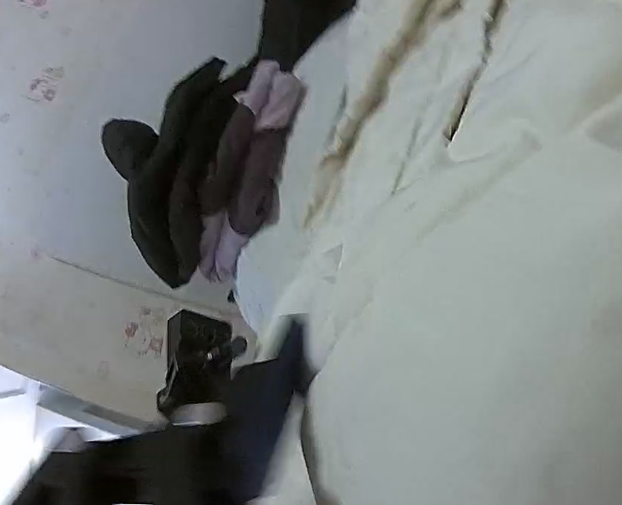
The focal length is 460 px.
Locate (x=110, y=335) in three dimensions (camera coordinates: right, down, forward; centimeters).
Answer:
(-54.7, 22.7, 115.9)

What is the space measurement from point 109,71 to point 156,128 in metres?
0.256

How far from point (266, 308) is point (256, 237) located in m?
0.133

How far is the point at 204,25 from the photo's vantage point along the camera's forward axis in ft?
4.346

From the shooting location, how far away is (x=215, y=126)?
31.22 inches

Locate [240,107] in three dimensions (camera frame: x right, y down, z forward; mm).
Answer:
(-134, -257, 809)

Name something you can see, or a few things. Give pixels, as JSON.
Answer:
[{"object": "coat", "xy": [530, 246]}]

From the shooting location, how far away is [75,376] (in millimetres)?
1134

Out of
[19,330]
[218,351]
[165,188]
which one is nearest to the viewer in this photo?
[218,351]

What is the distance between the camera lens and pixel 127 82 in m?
1.245

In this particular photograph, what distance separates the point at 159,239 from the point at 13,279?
64.9cm

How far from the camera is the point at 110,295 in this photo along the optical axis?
46.04 inches

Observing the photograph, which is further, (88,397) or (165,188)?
(88,397)

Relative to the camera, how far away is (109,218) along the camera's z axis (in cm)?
118.9

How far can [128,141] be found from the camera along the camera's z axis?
869mm

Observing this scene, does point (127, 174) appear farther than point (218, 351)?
Yes

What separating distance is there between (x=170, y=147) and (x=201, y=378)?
44.5 cm

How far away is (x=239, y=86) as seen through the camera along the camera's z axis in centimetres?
82.8
